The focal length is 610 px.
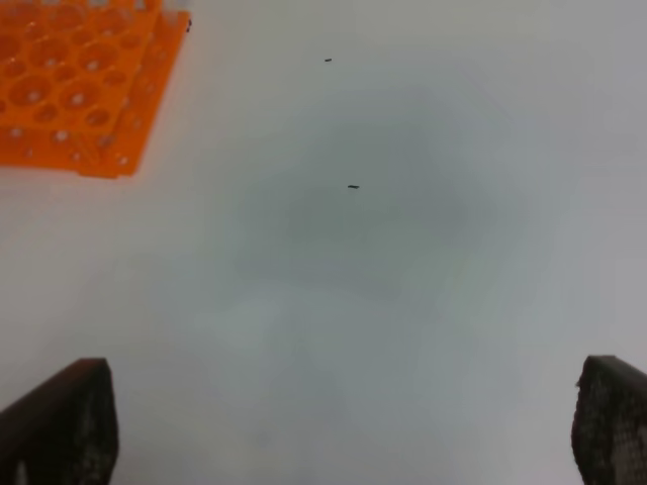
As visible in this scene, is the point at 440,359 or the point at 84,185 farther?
the point at 84,185

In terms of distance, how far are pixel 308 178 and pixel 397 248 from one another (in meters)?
0.08

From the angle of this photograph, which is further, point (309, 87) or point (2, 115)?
point (309, 87)

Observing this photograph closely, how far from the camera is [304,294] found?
0.40 metres

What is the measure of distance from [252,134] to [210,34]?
0.11 meters

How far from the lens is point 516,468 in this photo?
0.34m

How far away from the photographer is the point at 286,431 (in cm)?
35.5

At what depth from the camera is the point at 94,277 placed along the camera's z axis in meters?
0.41

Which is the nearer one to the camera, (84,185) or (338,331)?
(338,331)

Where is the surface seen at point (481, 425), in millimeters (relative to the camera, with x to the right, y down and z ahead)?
(89, 104, 354)

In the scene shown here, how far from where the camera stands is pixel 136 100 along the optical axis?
45.9 centimetres

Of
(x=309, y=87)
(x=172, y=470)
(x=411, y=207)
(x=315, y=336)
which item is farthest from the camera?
(x=309, y=87)

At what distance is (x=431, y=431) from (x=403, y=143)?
206 mm

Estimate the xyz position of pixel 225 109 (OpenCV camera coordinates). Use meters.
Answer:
(-0.077, -0.103, 0.474)

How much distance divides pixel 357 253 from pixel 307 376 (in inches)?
3.52

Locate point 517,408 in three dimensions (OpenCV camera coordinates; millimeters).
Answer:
(110, 95, 358)

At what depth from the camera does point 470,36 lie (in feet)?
1.65

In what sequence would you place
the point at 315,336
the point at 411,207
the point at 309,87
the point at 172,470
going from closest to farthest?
the point at 172,470 < the point at 315,336 < the point at 411,207 < the point at 309,87

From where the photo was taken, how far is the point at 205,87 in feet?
1.59

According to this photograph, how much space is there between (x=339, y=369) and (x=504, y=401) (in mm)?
98

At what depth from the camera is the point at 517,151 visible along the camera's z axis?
0.45 m

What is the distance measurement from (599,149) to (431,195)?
0.420ft

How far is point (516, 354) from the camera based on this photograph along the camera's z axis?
1.226 feet
